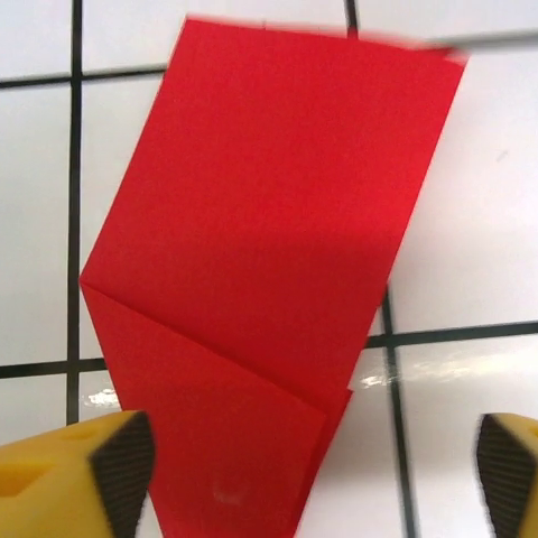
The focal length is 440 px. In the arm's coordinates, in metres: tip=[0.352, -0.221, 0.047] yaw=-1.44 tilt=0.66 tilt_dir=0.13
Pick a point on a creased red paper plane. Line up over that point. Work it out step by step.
Creased red paper plane: pixel (234, 277)
Where the gripper would land: (313, 414)
Error right in the picture: about -0.025 m
Error up in the picture: about 0.041 m
Picture right, in the arm's axes = (cos(yaw), sin(yaw)) = (cos(-1.44), sin(-1.44)) = (0.130, -0.991)
Picture up, in the arm's axes = (-sin(yaw), cos(yaw)) = (0.991, 0.130)
Move = error right * picture right + error up * picture up = -0.025 * (0.130, -0.991) + 0.041 * (0.991, 0.130) = (0.037, 0.030) m
Target = tip + move = (0.352, -0.221) + (0.037, 0.030) = (0.389, -0.191) m
Distance to move = sqrt(0.037^2 + 0.030^2) = 0.048 m
Already lined up (within 0.02 m)? 0.048 >= 0.02, so no
